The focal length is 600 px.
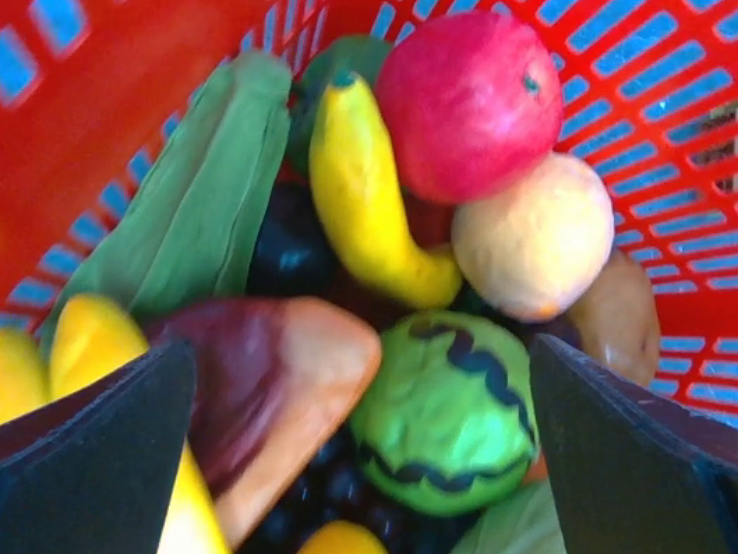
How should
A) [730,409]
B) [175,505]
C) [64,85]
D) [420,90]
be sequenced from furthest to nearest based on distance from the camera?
[730,409] > [420,90] > [175,505] > [64,85]

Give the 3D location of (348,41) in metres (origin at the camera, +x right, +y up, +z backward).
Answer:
(-0.010, 0.112, -0.285)

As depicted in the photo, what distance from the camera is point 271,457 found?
219 millimetres

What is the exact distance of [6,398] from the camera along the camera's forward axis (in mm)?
183

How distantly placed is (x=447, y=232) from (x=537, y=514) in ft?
0.48

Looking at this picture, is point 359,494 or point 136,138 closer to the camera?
point 136,138

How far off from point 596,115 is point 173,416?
0.23 m

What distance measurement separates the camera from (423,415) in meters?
0.22

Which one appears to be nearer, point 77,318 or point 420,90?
point 77,318

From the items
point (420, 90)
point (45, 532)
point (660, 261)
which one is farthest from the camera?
point (660, 261)

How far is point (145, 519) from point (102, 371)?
86mm

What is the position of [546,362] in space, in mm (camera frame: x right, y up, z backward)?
(40, -19, -136)

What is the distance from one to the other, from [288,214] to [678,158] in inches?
6.78

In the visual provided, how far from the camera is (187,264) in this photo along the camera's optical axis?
229mm

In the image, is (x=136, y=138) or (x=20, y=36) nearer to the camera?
(x=20, y=36)

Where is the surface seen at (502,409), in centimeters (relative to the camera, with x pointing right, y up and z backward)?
(4.8, -4.8, -21.7)

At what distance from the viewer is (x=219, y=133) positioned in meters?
0.22

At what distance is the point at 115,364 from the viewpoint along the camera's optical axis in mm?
191

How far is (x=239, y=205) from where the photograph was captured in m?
0.23

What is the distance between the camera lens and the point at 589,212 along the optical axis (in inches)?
10.70

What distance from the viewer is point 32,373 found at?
7.46 inches

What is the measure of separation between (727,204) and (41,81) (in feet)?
0.87

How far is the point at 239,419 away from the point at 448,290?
0.13 meters
